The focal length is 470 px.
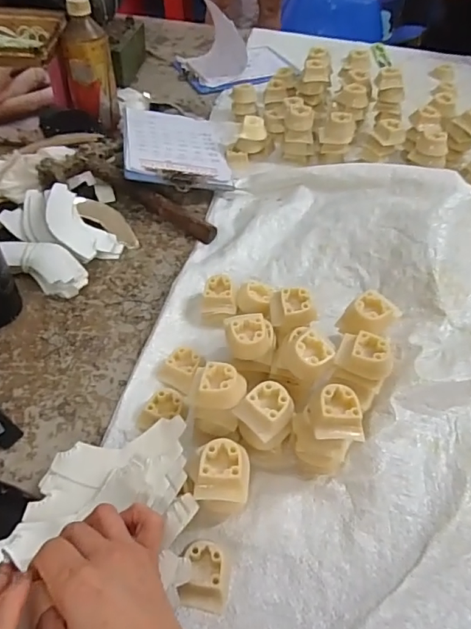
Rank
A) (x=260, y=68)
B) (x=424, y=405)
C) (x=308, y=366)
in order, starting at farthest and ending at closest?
(x=260, y=68), (x=424, y=405), (x=308, y=366)

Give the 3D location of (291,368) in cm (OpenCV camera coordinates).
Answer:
(4.8, 4.6, 41.1)

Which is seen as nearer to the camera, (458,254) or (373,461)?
(373,461)

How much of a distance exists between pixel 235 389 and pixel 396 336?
0.207m

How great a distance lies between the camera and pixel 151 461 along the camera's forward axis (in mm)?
369

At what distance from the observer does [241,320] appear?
439 mm

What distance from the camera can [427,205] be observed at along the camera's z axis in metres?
0.558

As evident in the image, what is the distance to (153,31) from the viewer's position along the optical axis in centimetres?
102.8

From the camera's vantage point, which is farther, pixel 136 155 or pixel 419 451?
pixel 136 155

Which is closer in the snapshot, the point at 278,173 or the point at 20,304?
the point at 20,304

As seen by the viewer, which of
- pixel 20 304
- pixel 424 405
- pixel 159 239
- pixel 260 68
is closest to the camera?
pixel 424 405

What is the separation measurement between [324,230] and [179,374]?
26.5 centimetres

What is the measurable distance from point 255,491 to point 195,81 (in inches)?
30.10

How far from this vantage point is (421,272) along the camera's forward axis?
522mm

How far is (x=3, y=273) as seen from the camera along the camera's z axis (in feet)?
1.557

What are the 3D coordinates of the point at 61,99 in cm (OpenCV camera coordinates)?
(-26.2, -32.3, 69.4)

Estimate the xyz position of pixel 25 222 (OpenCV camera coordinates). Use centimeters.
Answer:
(-26.4, -11.6, 58.6)

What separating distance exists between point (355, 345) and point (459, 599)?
196 mm

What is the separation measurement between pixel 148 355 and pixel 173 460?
0.451 ft

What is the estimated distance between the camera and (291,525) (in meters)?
0.380

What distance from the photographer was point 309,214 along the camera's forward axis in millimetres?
604

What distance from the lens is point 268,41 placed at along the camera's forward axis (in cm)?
100.5

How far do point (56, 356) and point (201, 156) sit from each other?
0.370 m
